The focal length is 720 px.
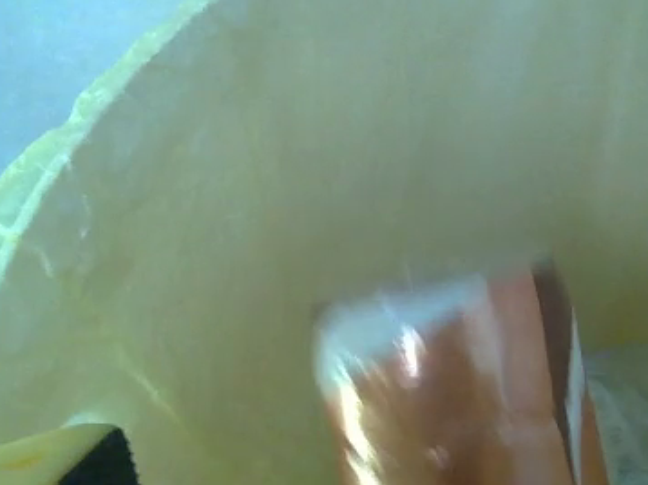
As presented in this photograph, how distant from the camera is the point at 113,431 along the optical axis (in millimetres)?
96

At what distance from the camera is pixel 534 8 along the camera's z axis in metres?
0.181

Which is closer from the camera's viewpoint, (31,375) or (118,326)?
(31,375)

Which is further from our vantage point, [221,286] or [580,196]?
[580,196]

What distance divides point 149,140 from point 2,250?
0.037 m

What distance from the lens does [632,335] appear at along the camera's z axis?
11.73 inches

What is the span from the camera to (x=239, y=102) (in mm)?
162

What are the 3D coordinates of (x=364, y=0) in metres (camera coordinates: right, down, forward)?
(0.010, -0.058, 0.168)

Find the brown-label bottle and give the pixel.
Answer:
(453, 453)

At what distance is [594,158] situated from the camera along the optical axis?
0.225 m

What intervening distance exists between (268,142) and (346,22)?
0.034m

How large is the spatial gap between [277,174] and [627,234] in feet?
0.462

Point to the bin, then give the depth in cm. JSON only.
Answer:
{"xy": [426, 37], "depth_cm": 18.0}

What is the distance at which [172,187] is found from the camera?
15.6cm

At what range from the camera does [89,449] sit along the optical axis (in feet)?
0.289

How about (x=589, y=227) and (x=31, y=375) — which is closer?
(x=31, y=375)

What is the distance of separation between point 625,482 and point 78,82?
0.846ft

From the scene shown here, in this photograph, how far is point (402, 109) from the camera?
0.194m

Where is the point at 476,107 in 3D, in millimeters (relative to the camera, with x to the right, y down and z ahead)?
(44, -39, 202)
